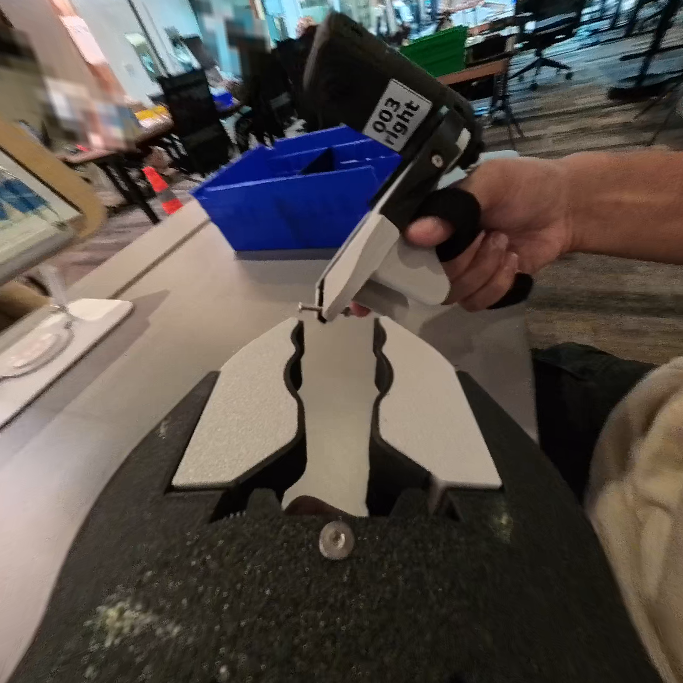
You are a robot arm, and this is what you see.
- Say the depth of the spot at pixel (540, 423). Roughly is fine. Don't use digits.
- three hundred thirty-one millimetres
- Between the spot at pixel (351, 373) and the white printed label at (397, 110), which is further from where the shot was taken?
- the spot at pixel (351, 373)
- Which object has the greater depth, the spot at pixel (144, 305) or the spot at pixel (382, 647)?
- the spot at pixel (144, 305)
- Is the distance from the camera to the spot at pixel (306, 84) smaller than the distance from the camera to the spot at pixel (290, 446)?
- nope
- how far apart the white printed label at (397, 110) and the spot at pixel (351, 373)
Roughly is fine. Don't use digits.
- one hundred ninety-two millimetres
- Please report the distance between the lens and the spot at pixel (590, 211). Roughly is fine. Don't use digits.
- two hundred one millimetres
